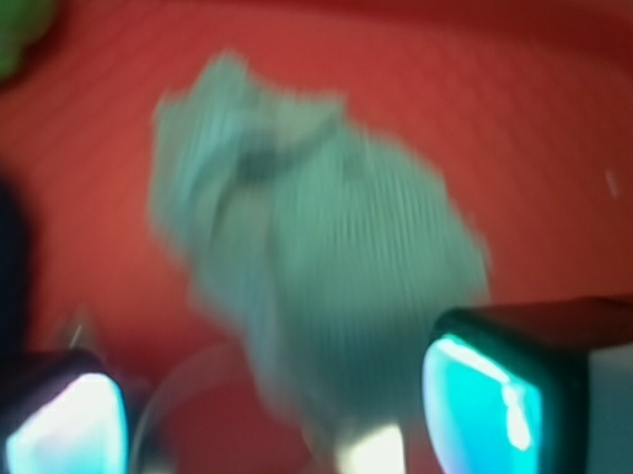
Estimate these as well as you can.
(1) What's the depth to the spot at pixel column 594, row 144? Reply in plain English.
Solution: The camera is separated from the spot at pixel column 594, row 144 by 14.9 cm.
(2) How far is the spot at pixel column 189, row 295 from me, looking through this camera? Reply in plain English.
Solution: The distance between the lens and the spot at pixel column 189, row 295 is 12.1 cm.
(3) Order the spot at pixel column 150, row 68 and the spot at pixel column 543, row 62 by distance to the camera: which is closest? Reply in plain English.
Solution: Depth-wise, of the spot at pixel column 150, row 68 and the spot at pixel column 543, row 62, the nearer is the spot at pixel column 150, row 68.
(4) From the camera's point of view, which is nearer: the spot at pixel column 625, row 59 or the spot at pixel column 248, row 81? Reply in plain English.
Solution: Of the two, the spot at pixel column 625, row 59 and the spot at pixel column 248, row 81, the one nearest the camera is the spot at pixel column 248, row 81.
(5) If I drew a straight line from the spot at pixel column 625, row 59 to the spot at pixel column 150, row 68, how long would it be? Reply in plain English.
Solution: The estimated distance from the spot at pixel column 150, row 68 to the spot at pixel column 625, row 59 is 17.2 cm.
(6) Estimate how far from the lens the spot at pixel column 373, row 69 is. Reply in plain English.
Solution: The spot at pixel column 373, row 69 is at a depth of 13.7 cm.
